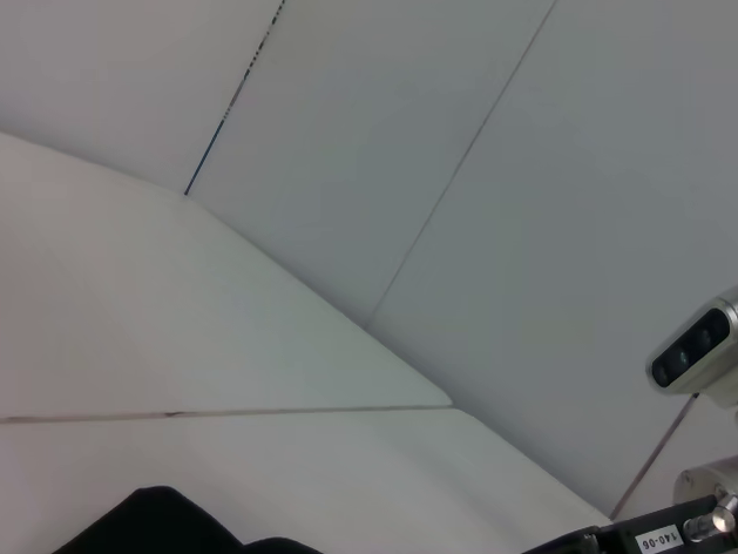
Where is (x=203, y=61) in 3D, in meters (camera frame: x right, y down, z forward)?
(-0.248, -0.323, 1.076)

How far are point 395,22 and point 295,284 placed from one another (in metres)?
0.391

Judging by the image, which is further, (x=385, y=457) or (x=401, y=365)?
(x=401, y=365)

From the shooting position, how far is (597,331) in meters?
0.815

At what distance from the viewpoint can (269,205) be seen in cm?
108.1

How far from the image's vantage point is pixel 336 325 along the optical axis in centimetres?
89.6

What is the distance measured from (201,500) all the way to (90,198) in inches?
21.42

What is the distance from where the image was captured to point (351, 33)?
104.1 cm

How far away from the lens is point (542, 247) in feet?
2.819

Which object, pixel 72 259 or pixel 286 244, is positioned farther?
pixel 286 244

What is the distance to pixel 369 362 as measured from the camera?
2.710 ft

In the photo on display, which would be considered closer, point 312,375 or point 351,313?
point 312,375

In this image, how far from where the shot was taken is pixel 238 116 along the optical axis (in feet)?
3.718

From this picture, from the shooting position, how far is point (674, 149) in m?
0.799

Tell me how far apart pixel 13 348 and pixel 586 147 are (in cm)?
65.4

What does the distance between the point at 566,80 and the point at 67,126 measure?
0.663 meters

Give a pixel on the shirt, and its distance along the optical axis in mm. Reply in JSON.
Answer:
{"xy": [160, 528], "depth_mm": 348}

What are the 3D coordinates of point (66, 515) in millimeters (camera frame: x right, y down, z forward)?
(-139, 110, 331)
